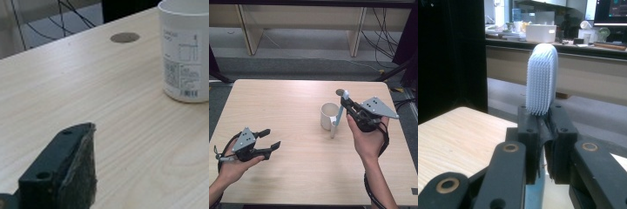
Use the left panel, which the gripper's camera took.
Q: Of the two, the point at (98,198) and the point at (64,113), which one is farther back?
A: The point at (64,113)
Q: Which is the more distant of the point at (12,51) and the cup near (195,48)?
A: The point at (12,51)
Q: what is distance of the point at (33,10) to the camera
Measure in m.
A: 1.658 m
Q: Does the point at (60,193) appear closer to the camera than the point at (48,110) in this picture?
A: Yes
